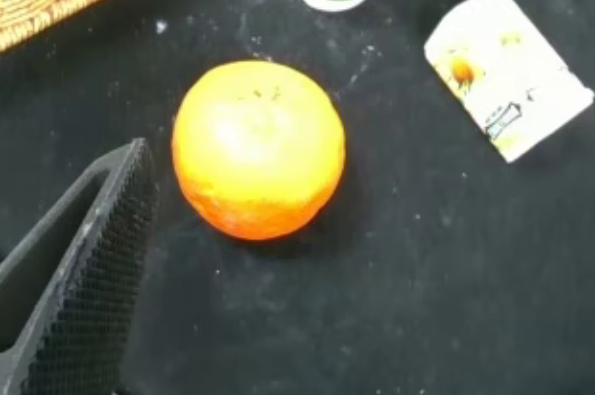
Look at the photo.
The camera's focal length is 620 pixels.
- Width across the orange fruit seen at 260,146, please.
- 6.7 centimeters
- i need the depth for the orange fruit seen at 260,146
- 23.2 centimeters
